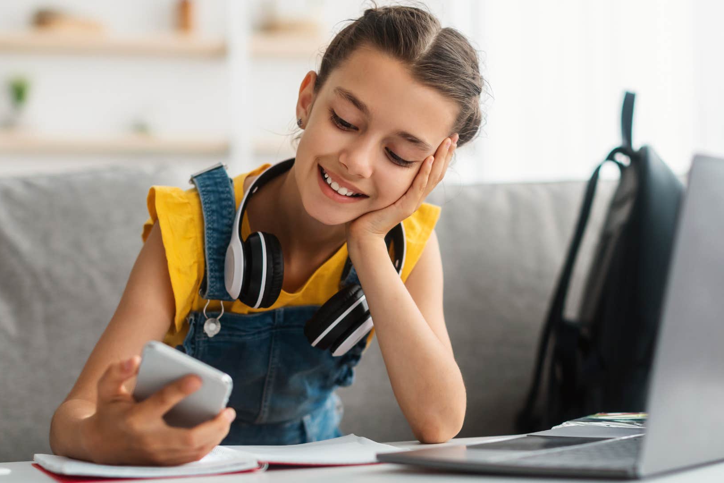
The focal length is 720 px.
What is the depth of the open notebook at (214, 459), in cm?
64.8
